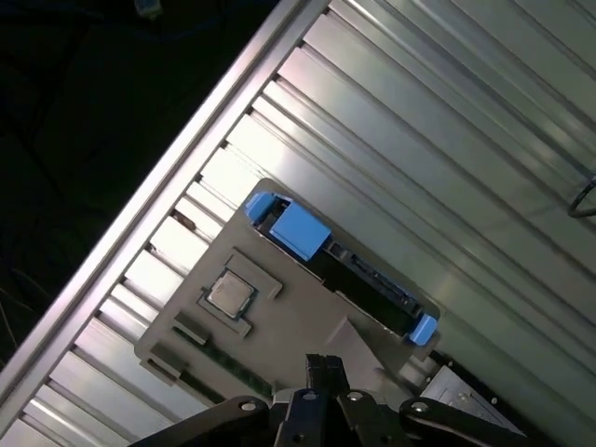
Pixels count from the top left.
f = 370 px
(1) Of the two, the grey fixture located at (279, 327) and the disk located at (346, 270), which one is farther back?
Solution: grey fixture
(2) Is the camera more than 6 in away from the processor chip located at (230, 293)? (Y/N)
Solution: Y
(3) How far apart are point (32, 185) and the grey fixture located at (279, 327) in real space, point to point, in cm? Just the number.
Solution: 111
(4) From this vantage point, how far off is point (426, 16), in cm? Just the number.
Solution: 35
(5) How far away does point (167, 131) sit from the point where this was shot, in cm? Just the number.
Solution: 111
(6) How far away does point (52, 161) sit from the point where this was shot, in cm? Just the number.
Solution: 110
